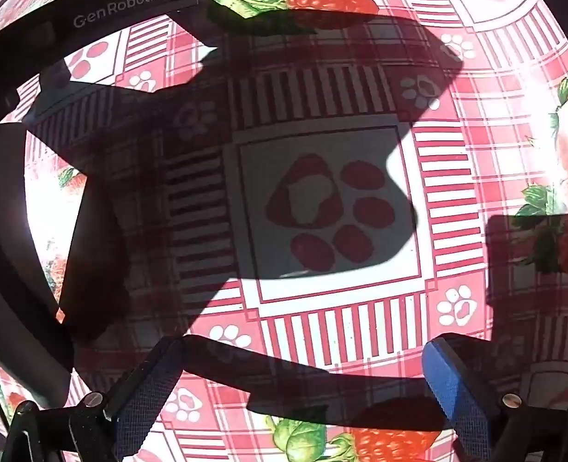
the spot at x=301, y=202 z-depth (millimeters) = 107
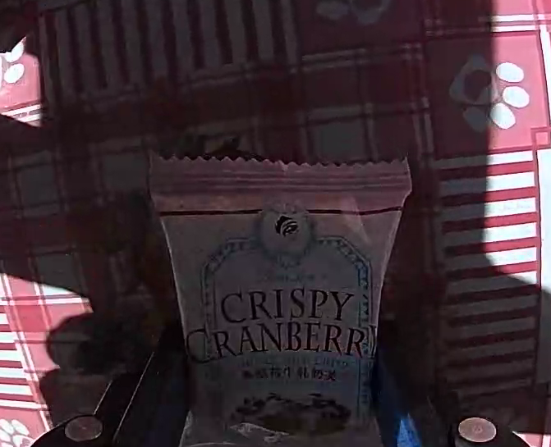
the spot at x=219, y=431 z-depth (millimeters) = 105
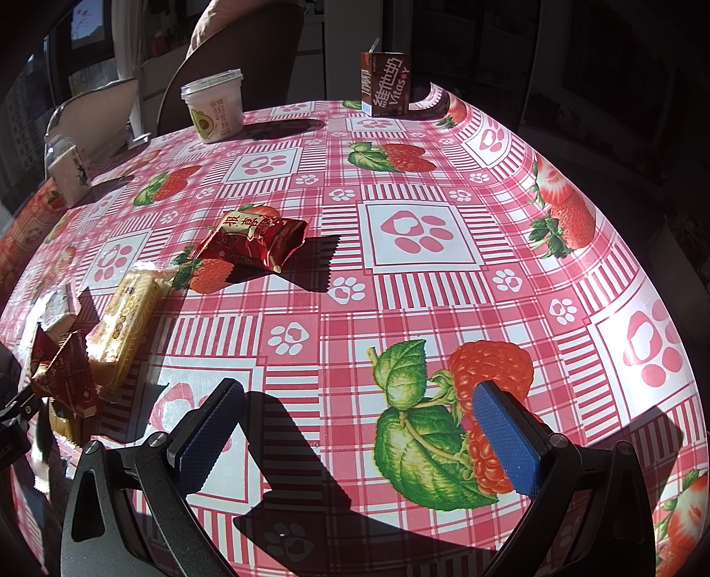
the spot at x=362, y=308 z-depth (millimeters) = 149
